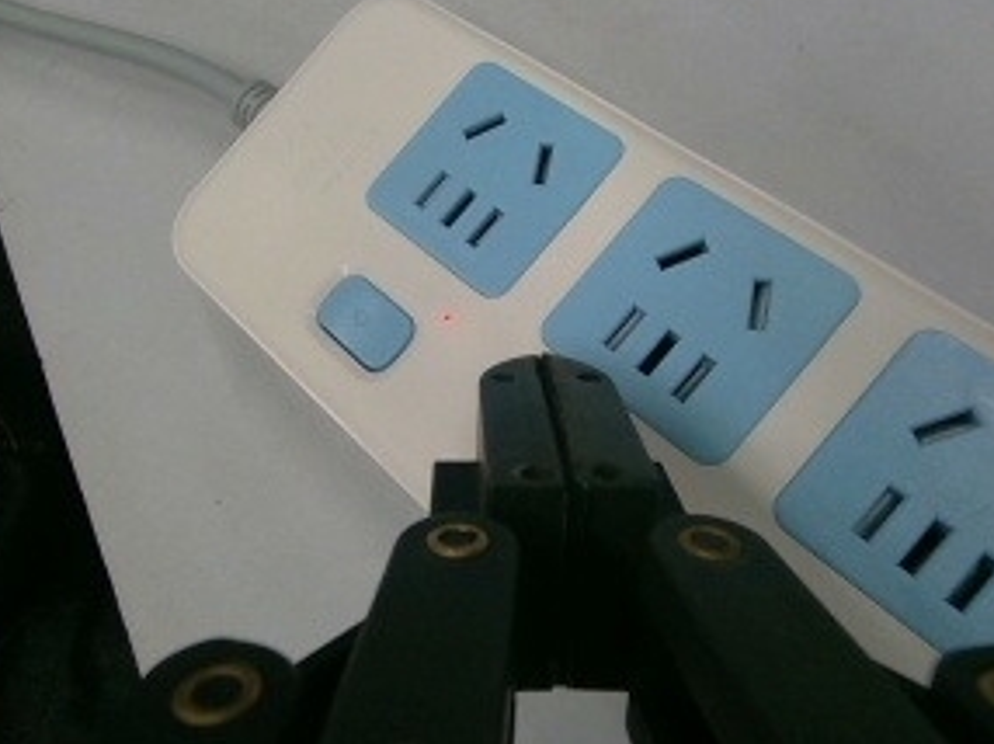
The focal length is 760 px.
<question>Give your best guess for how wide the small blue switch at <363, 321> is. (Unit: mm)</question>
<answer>Close to 11 mm.</answer>
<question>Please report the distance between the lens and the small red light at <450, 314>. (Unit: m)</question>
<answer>Roughly 0.123 m from the viewpoint.</answer>
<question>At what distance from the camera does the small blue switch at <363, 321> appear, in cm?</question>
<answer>I'd say 12.8 cm.</answer>
